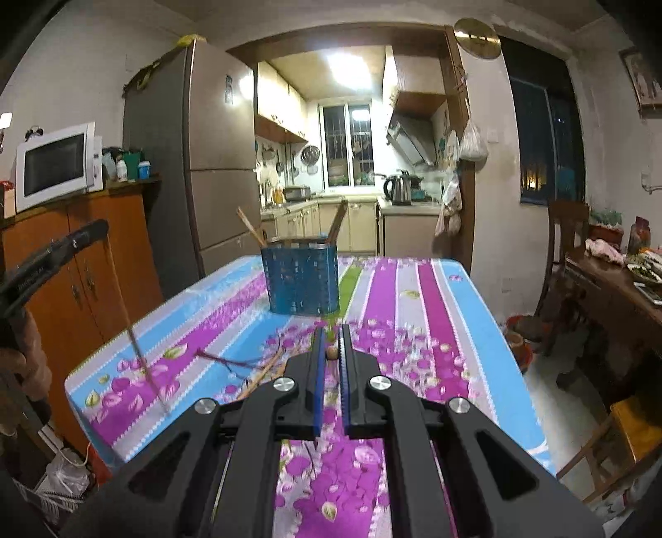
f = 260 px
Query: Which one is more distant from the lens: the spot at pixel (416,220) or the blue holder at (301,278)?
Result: The spot at pixel (416,220).
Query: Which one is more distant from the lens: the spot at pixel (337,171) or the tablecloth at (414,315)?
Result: The spot at pixel (337,171).
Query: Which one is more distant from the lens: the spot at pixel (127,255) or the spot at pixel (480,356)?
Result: The spot at pixel (127,255).
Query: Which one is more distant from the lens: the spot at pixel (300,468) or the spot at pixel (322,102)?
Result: The spot at pixel (322,102).
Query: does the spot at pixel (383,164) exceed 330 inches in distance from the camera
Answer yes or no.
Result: No.
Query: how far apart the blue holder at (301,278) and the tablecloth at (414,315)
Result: ~8.9 inches
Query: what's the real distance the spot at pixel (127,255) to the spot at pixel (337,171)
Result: Straight line: 128.8 inches.
